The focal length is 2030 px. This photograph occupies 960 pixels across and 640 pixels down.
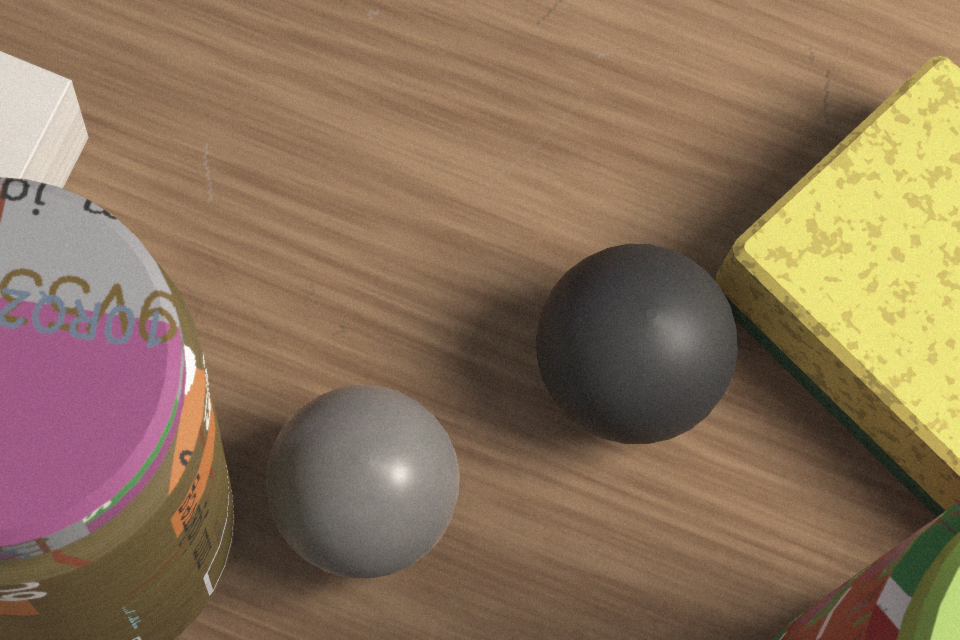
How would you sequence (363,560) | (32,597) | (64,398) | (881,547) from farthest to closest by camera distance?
(881,547), (363,560), (32,597), (64,398)

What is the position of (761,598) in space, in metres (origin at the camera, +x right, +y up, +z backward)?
(0.061, -0.060, -0.441)

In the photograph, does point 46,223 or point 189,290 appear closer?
point 46,223

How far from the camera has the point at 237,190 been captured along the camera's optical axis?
460 millimetres

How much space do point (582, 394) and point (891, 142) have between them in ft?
0.29

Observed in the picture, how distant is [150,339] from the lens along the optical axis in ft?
1.02

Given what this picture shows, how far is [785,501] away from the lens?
44.8cm

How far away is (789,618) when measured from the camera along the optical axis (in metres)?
0.44

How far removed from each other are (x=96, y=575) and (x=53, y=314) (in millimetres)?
47

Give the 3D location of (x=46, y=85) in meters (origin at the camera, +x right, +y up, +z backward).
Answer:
(-0.092, 0.050, -0.429)

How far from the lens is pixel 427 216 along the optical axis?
462mm

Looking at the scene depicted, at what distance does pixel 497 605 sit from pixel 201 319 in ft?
0.30

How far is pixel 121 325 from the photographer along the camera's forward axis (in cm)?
31.1

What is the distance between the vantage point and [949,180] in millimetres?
440

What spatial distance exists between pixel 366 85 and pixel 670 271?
94 mm

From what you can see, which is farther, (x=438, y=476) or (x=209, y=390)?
(x=438, y=476)

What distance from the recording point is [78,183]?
0.46m
